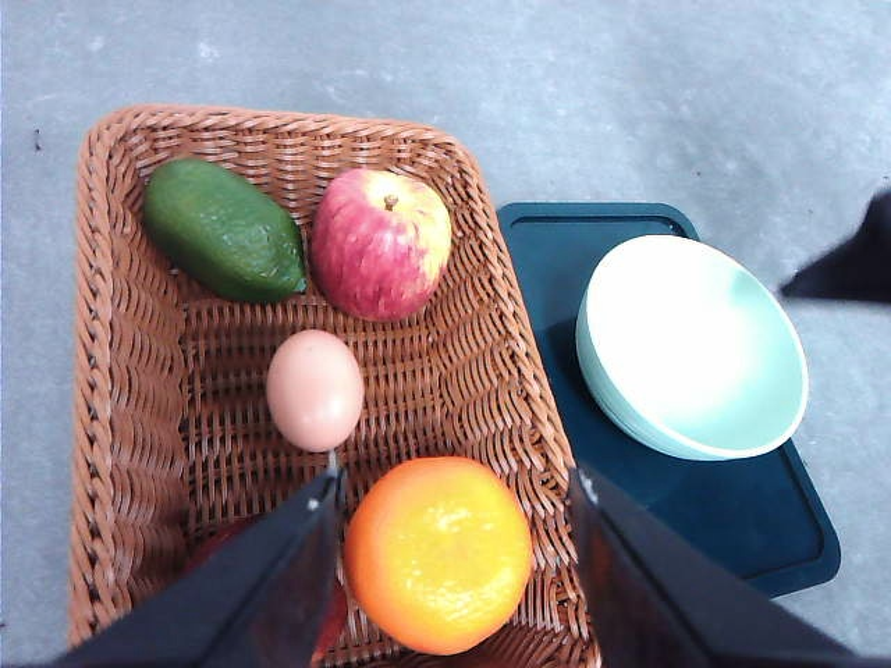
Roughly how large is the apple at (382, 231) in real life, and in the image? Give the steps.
Real span ≈ 7.5 cm
Edge pixels: (362, 318), (396, 174)
Apparent span = √((396 - 362)² + (318 - 174)²) = 148 px
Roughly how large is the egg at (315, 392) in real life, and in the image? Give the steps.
Real span ≈ 5.7 cm
Edge pixels: (315, 330), (315, 451)
Apparent span = 451 - 330 = 121 px
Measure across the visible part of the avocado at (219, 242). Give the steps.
Real span ≈ 5.2 cm
Edge pixels: (195, 277), (258, 190)
Apparent span = √((258 - 195)² + (277 - 190)²) = 107 px
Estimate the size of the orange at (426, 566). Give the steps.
Real span ≈ 7.3 cm
Edge pixels: (373, 620), (506, 487)
Apparent span = √((506 - 373)² + (620 - 487)²) = 188 px
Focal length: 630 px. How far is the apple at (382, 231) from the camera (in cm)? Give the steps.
Distance = focal length × real span / apparent span = 630 × 7.5 / 148 = 31.9 cm
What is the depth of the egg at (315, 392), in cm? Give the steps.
Distance = focal length × real span / apparent span = 630 × 5.7 / 121 = 29.7 cm
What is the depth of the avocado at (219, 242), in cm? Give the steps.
Distance = focal length × real span / apparent span = 630 × 5.2 / 107 = 30.6 cm
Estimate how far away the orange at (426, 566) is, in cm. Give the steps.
Distance = focal length × real span / apparent span = 630 × 7.3 / 188 = 24.5 cm
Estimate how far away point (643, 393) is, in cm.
39.7
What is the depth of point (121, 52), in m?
0.402
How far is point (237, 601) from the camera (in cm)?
8.0
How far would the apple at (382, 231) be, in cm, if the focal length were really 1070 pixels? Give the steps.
Distance = focal length × real span / apparent span = 1070 × 7.5 / 148 = 54.2 cm
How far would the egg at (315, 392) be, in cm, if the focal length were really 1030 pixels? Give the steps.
Distance = focal length × real span / apparent span = 1030 × 5.7 / 121 = 48.5 cm
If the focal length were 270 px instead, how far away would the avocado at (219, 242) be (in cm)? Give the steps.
Distance = focal length × real span / apparent span = 270 × 5.2 / 107 = 13.1 cm
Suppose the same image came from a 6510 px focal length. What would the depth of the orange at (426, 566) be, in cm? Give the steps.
Distance = focal length × real span / apparent span = 6510 × 7.3 / 188 = 252.8 cm
